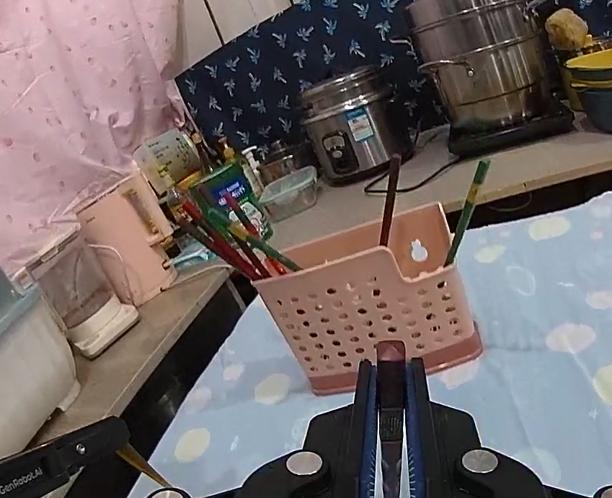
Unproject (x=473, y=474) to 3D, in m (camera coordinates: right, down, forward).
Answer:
(0.028, 0.039, 0.067)

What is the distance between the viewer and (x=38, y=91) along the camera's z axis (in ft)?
3.078

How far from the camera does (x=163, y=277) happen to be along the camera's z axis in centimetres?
92.8

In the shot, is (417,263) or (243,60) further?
(243,60)

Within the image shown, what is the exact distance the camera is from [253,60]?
1.320 metres

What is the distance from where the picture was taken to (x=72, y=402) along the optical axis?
622 mm

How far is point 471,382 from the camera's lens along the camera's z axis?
0.372 metres

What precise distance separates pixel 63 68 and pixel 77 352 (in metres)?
0.754

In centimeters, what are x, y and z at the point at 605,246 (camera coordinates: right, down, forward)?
(35.6, -0.6, 44.9)

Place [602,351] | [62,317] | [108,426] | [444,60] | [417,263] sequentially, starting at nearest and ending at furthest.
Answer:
[108,426], [602,351], [417,263], [444,60], [62,317]

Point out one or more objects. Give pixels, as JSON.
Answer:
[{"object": "dark red chopstick", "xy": [391, 459]}, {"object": "thin gold utensil", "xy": [142, 462]}]

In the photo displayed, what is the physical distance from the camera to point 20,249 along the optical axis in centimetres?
83.3

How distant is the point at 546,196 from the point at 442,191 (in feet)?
0.623

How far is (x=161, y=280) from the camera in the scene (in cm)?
92.6

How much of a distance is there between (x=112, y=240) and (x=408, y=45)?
0.921 meters

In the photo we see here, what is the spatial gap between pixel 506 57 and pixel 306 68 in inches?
26.31

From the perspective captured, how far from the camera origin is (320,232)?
0.884m

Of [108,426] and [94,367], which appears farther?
[94,367]
